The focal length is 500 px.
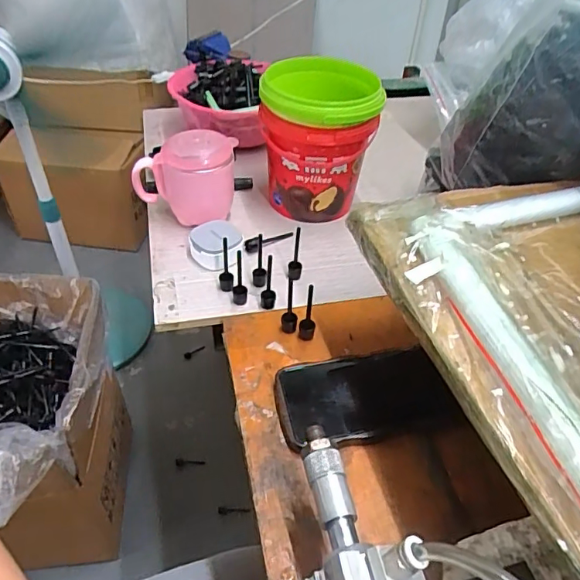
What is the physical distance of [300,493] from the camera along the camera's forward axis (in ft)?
1.20

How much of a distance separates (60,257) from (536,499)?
1186 millimetres

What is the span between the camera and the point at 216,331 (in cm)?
136.6

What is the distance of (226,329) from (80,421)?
0.35 metres

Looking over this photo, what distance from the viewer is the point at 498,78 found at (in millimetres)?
421

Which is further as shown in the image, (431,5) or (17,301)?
(431,5)

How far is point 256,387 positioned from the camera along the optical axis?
1.416 feet

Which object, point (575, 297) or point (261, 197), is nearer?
point (575, 297)

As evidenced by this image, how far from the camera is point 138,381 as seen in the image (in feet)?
4.28

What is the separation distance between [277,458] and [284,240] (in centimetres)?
27.3

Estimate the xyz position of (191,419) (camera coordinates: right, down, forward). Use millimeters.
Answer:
(-236, 310, 1201)

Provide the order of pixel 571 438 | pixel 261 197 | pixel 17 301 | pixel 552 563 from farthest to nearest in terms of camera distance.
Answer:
pixel 17 301 > pixel 261 197 > pixel 552 563 > pixel 571 438

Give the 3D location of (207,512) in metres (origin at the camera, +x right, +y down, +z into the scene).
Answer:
(-0.176, 0.474, 1.070)

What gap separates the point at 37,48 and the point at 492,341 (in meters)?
1.81

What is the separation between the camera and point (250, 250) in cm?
56.2

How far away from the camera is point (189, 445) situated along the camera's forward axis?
116.2 centimetres

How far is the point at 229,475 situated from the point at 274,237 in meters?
0.72

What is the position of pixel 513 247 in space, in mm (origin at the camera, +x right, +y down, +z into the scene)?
(160, -31, 359)

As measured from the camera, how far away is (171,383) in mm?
1288

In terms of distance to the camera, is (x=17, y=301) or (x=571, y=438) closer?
(x=571, y=438)

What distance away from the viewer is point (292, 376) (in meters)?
0.43

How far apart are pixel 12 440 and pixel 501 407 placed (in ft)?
2.08

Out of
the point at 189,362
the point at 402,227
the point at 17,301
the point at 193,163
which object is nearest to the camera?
the point at 402,227
